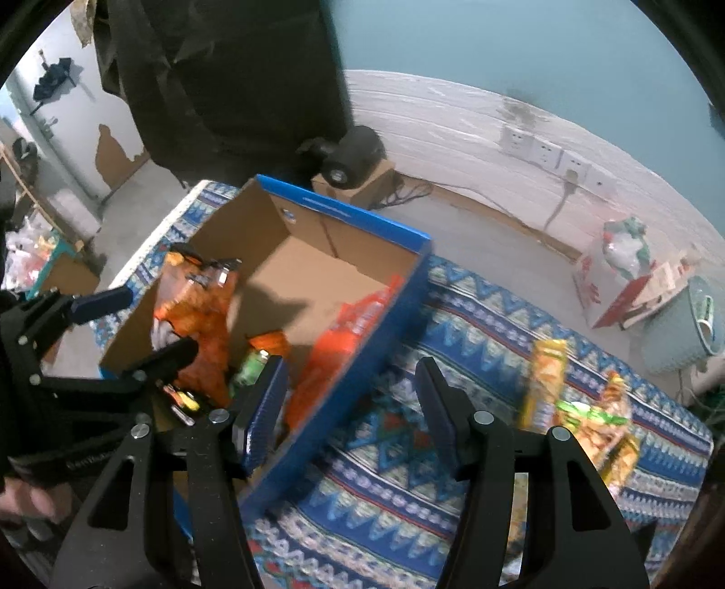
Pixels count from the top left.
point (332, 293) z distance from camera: 335 millimeters
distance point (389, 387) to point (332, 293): 132 millimeters
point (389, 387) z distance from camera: 260 millimeters
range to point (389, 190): 925 millimeters
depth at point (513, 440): 63 millimeters
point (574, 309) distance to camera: 623 millimeters
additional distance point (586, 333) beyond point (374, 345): 379 millimeters
